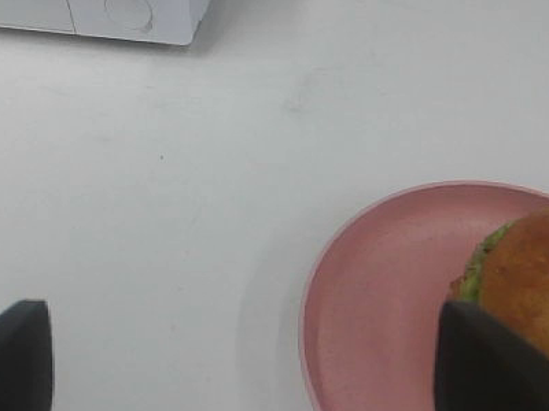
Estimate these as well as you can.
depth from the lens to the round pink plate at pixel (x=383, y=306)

39 centimeters

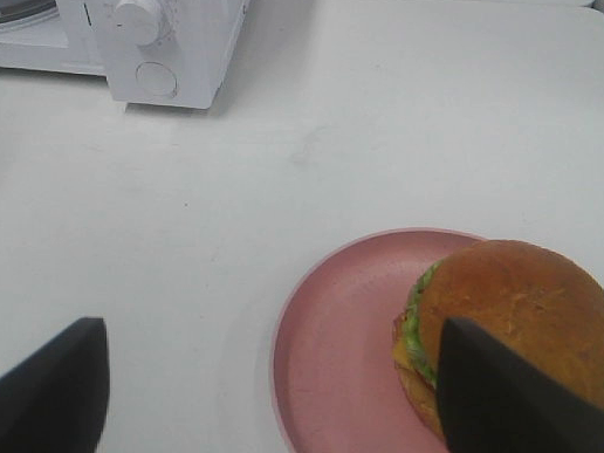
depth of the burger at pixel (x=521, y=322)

29 centimeters

